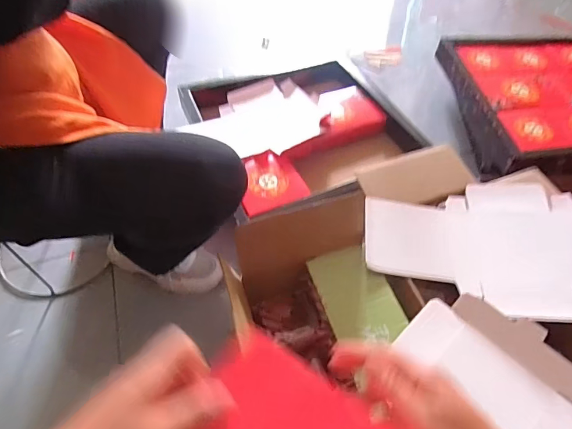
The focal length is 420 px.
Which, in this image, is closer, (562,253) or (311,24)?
(562,253)

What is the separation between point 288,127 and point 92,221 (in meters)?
0.461

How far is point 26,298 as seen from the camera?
0.839 metres

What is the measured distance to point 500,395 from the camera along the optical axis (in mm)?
557

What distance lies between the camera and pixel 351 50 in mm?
1434

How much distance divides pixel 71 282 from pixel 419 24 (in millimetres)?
1309

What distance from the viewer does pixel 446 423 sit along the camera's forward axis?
27.5cm

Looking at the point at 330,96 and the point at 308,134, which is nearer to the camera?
the point at 308,134

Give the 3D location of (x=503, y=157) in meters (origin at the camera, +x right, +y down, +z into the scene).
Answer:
(0.457, -0.120, 0.878)

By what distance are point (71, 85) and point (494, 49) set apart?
1012 millimetres

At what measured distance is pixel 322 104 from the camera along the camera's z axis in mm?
956

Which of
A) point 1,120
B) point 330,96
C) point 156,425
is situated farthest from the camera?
point 330,96

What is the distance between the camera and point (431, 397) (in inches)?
11.36

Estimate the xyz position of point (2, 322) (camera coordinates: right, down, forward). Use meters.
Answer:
(-0.565, 0.215, 0.823)

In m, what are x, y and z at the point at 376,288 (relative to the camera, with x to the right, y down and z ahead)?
(0.138, 0.112, 0.632)

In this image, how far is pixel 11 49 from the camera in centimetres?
52.9

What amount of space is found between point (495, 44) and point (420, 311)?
0.850 meters

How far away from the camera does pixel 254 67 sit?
1396 mm

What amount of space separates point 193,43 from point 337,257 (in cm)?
97.1

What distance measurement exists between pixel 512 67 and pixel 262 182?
722 mm

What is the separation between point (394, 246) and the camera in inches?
26.59

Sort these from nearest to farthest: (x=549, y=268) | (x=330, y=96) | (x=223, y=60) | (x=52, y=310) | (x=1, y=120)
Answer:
(x=1, y=120), (x=549, y=268), (x=52, y=310), (x=330, y=96), (x=223, y=60)

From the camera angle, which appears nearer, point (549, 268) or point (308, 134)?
point (549, 268)
